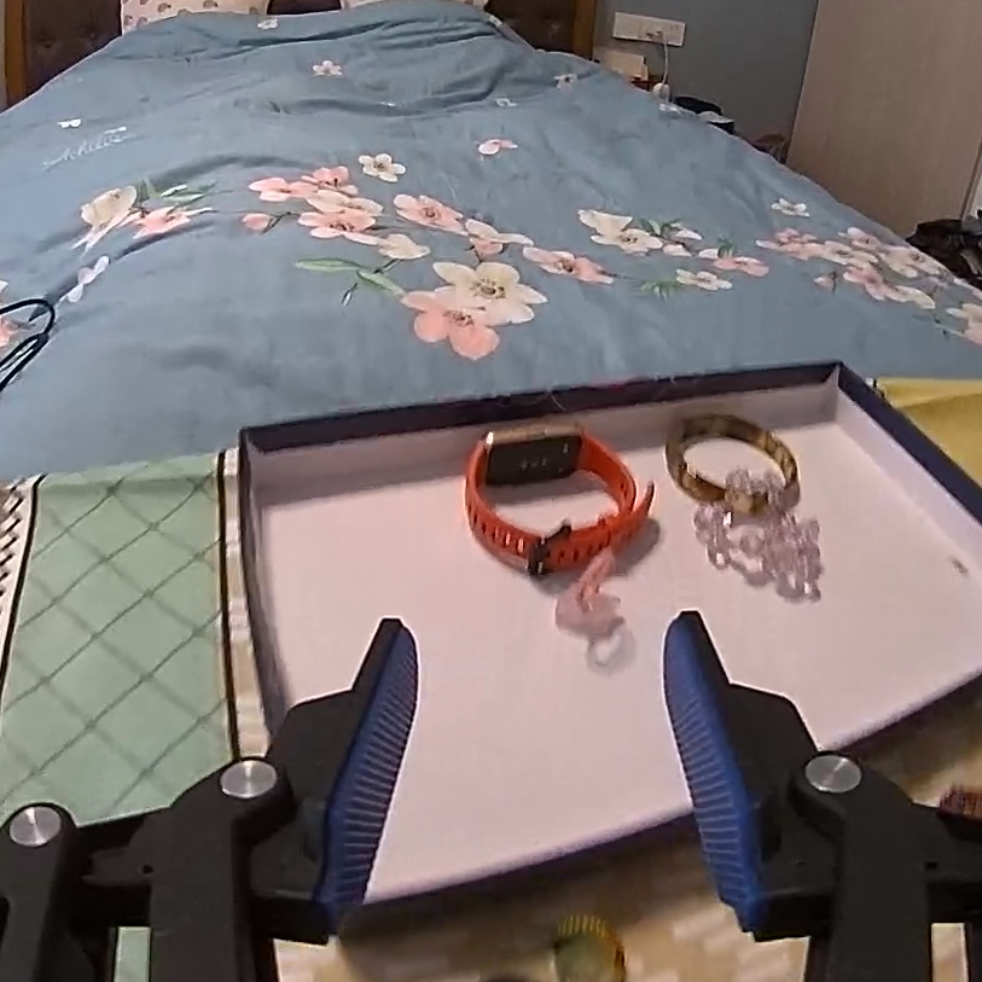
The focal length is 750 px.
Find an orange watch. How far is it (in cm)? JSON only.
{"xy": [534, 454], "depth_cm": 30.1}
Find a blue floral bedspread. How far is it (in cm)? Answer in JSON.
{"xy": [333, 149], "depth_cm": 84.8}
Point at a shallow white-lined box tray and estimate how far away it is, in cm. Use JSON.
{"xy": [541, 754], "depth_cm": 21.0}
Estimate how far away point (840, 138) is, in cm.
228.7
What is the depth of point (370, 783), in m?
0.09
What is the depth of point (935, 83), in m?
1.81
